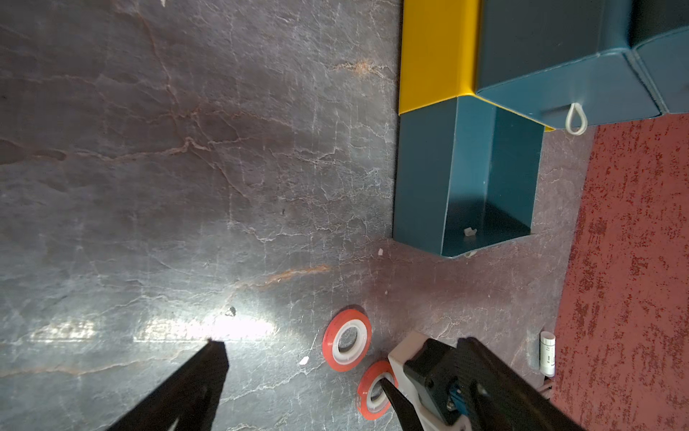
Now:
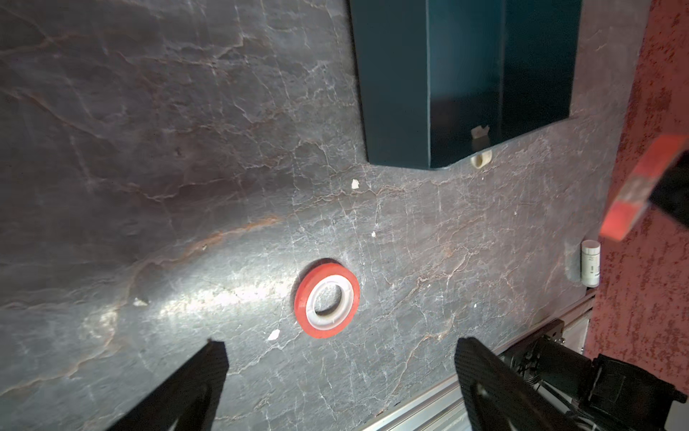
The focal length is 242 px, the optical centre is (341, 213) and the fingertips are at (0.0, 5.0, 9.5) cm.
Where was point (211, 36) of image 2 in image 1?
[319, 146]
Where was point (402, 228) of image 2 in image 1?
[406, 292]
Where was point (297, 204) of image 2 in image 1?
[342, 260]
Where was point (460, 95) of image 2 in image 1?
[457, 202]
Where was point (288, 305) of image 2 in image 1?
[319, 337]
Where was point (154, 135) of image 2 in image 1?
[272, 200]
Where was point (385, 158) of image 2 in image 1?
[406, 238]
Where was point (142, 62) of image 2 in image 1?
[280, 156]
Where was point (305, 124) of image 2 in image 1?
[358, 206]
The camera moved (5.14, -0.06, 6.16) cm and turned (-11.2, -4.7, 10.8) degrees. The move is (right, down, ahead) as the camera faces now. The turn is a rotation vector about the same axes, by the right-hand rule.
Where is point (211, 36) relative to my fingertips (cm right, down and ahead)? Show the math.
In image 1: (319, 146)
Lens distortion: small
Corrected for the turn = (319, 146) rotated by (11.2, 4.7, -10.8) degrees = (320, 96)
Shift in x = 320 − 211 = 109 px
Pixels from centre = 320 − 341 = -21 px
Depth = (focal length × move right − pixels from centre × move ahead) / shift = (242 × 5.14 − (-21) × 6.16) / 109 = (1243.88 − (-129.36)) / 109 = 1373.24 / 109 = 12.6 cm
Right of the camera ≈ -6.8 cm
Down from the camera ≈ -8.7 cm
Offset = (right, down, depth) − fingertips = (-6.8, -8.7, 12.6) − (0.0, 5.0, 9.5) = (-6.8, -13.7, 3.1) cm
Between the fingers? no
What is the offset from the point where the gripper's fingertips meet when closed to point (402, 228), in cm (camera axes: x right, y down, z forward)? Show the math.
In image 1: (406, 292)
Lens distortion: small
Corrected for the turn = (406, 292) rotated by (11.2, 4.7, -10.8) degrees = (434, 229)
Shift in x = 434 − 402 = 32 px
Pixels from centre = 434 − 341 = 93 px
Depth = (focal length × move right − pixels from centre × move ahead) / shift = (242 × 5.14 − 93 × 6.16) / 32 = (1243.88 − 572.88) / 32 = 671 / 32 = 21.0 cm
Right of the camera = (x − centre x) × depth / focal length = (402 − 341) × 21.0 / 242 = 5.3 cm
Down from the camera = (y − centre y) × depth / focal length = (228 − 213) × 21.0 / 242 = 1.3 cm
Offset = (right, down, depth) − fingertips = (5.3, 1.3, 21.0) − (0.0, 5.0, 9.5) = (5.3, -3.7, 11.5) cm
Between the fingers? no
